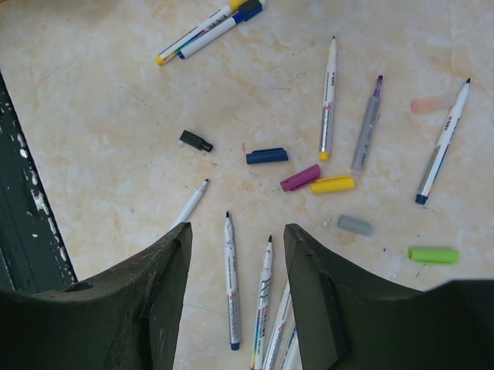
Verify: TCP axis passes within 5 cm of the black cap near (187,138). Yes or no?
No

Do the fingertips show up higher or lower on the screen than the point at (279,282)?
Higher

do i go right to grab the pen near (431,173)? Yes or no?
Yes

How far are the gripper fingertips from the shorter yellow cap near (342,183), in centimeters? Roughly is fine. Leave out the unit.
18

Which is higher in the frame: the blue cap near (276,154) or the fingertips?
The blue cap near (276,154)

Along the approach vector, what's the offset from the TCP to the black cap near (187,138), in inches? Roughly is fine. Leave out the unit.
6

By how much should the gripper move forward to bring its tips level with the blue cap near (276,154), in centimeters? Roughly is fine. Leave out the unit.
14

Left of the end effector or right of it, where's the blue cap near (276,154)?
right

